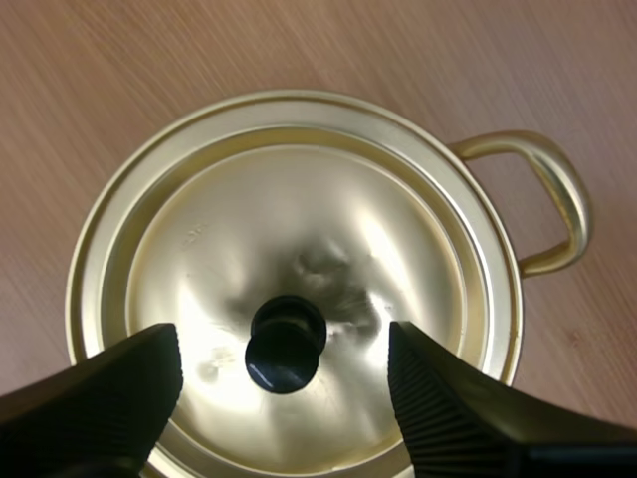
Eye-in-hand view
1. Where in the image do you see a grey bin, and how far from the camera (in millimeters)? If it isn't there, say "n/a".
n/a
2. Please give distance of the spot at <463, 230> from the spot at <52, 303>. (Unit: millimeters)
224 millimeters
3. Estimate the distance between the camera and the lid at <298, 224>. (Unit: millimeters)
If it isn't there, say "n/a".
147 millimeters
